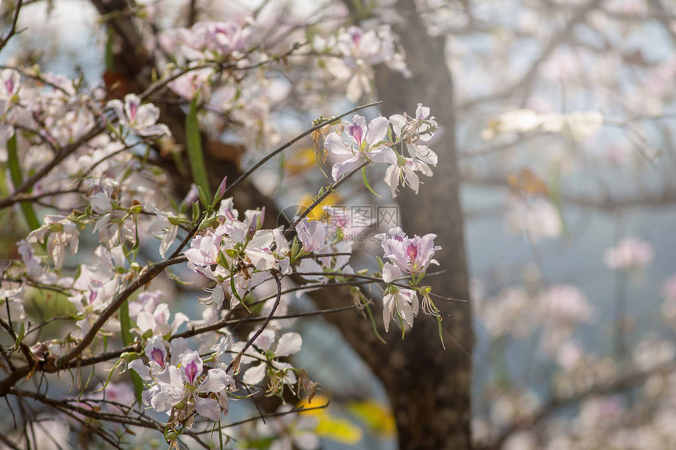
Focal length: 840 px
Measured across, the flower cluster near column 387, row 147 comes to 13.1cm.
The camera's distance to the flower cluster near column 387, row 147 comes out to 105.3cm.
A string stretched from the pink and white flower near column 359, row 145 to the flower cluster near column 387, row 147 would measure 3.5cm.
